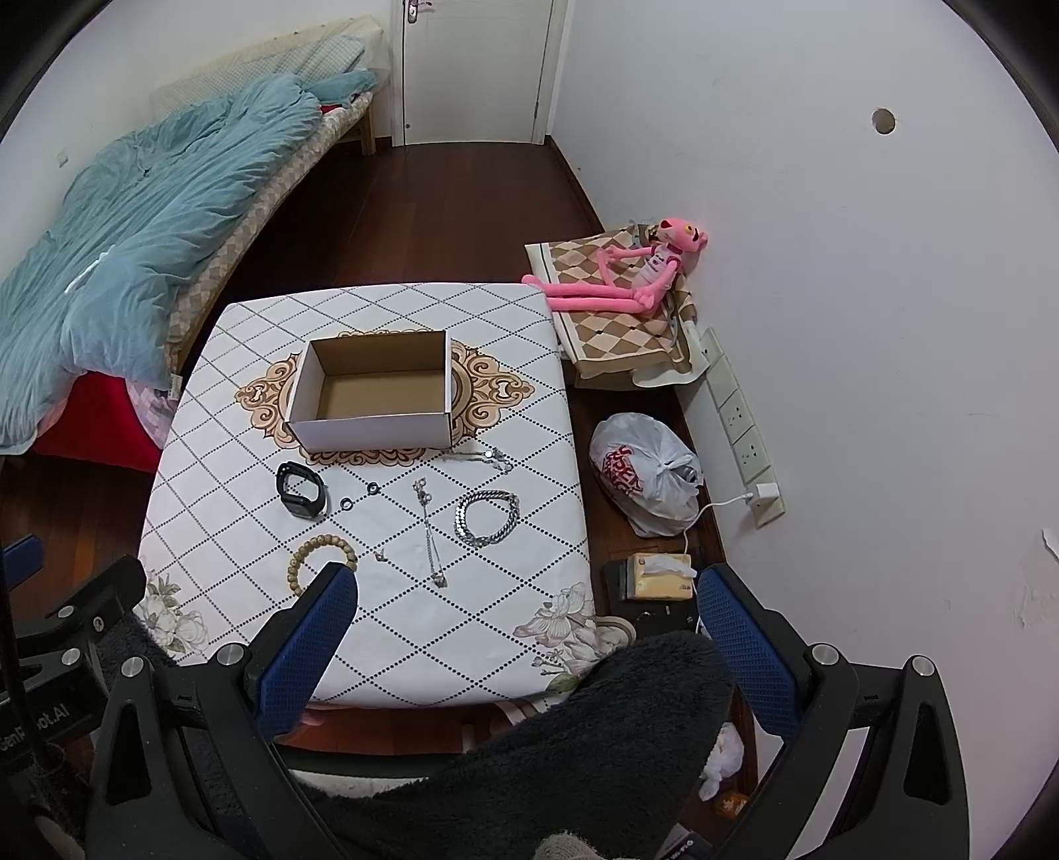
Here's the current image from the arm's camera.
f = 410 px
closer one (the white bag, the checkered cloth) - The white bag
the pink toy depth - 0.813 m
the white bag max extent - 0.315 m
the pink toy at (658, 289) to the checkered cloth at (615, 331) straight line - 0.144 m
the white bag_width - 0.197 m
